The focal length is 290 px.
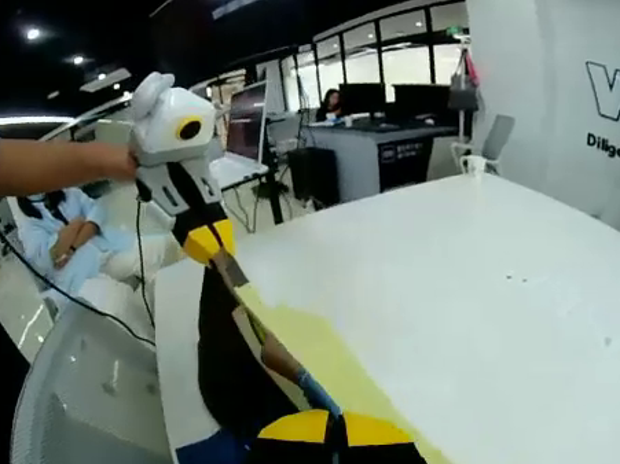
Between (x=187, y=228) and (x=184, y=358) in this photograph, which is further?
(x=184, y=358)

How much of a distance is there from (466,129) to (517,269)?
7.672 ft

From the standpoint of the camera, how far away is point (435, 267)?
494 mm

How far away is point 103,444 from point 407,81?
174.89 inches

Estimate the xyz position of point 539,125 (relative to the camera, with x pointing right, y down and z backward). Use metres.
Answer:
(1.833, -0.977, -1.726)

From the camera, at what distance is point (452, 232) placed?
60.2cm

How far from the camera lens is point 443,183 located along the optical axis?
903 mm

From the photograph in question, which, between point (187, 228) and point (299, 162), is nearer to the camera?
point (187, 228)

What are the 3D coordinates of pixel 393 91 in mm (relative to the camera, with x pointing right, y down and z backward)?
(1128, -2029, -3650)

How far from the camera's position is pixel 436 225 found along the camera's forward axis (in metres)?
0.638

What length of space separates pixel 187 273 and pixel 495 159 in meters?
2.039

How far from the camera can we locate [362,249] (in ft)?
1.906

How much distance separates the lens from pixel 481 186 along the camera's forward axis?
0.868 m

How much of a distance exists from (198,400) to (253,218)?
2.664 meters

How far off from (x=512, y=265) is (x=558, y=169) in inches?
85.14

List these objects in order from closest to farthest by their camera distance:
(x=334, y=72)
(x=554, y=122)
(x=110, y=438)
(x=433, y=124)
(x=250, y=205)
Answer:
(x=110, y=438), (x=554, y=122), (x=433, y=124), (x=250, y=205), (x=334, y=72)

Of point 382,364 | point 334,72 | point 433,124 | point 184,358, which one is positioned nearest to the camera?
point 382,364

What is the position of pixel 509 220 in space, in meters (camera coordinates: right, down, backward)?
(0.512, -0.050, -0.629)

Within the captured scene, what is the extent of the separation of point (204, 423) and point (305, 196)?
2.682 meters

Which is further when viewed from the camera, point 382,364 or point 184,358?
point 184,358

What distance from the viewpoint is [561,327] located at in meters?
0.305

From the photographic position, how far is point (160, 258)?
45.54 inches

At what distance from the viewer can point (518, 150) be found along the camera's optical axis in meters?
1.980
